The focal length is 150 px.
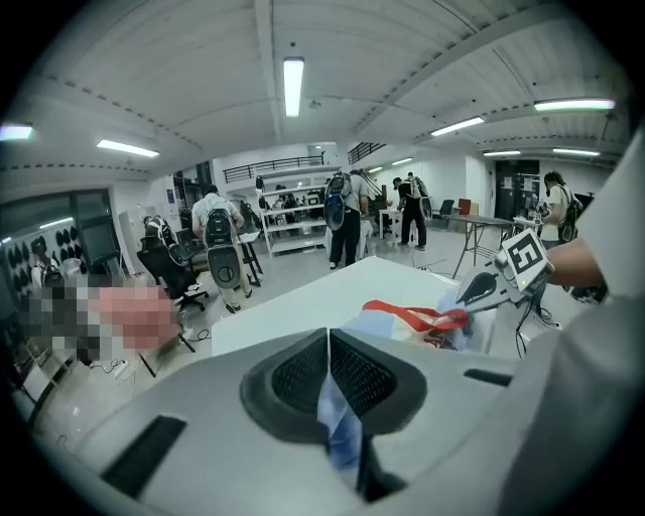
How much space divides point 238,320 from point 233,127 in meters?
3.456

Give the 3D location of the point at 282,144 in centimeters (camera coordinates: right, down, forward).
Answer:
(-103.8, -272.0, 318.9)

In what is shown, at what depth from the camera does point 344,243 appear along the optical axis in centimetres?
236.9

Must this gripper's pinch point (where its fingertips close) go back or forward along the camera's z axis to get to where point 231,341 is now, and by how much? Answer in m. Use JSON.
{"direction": "forward", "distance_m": 0.244}

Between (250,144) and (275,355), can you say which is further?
(250,144)

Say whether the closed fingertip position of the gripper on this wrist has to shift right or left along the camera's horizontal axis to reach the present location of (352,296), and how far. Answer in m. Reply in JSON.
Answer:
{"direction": "right", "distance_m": 0.086}

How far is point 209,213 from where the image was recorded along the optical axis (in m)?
1.259

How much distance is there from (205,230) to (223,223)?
19.2 centimetres

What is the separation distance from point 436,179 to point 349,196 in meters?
4.128

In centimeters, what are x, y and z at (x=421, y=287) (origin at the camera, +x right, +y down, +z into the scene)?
(34.5, 11.7, 48.1)

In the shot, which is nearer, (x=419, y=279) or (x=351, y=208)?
(x=419, y=279)

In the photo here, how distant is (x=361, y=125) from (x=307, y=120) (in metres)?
1.255

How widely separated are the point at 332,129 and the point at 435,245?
3590mm

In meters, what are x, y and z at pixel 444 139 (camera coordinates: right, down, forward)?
(3.246, -3.125, 2.853)

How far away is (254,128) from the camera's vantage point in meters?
2.375

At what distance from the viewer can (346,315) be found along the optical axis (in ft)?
1.388

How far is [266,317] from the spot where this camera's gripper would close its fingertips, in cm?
40.8

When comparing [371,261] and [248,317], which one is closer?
[248,317]

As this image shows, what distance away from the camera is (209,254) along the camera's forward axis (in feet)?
4.215

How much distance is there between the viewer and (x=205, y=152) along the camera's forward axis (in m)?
2.628

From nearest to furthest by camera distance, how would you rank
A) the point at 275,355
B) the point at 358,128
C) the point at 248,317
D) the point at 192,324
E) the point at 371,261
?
the point at 275,355
the point at 248,317
the point at 371,261
the point at 192,324
the point at 358,128

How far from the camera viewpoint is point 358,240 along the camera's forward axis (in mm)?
2245

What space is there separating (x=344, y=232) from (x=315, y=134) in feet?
9.195

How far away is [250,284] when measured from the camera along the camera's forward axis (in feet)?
7.223

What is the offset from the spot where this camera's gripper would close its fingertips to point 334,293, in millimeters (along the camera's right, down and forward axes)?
(25, 87, 425)

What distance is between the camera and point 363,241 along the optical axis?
7.822 ft

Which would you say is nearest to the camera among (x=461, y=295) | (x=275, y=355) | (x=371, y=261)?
(x=275, y=355)
